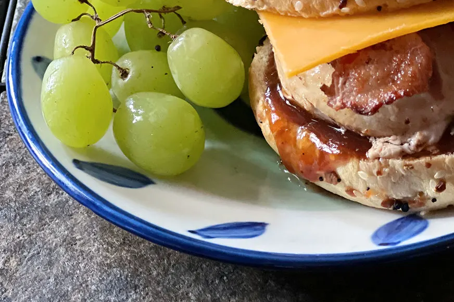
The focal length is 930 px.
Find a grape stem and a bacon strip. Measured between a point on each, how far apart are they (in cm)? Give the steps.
Grape stem: pixel (117, 16), depth ≈ 28.9 cm
Bacon strip: pixel (380, 75), depth ≈ 25.6 cm
Offset across the image ≈ 7.9 cm
Depth offset = 28.9 - 25.6 = 3.3 cm
Straight-line distance = sqrt(offset across the image^2 + depth offset^2) = sqrt(7.9^2 + 3.3^2) = 8.6 cm
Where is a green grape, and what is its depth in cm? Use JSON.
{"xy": [75, 101], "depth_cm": 27.1}
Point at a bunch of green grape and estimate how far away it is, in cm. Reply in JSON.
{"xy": [150, 29], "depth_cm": 31.0}
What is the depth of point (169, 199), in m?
0.267
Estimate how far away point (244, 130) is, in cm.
30.9
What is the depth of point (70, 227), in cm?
28.9
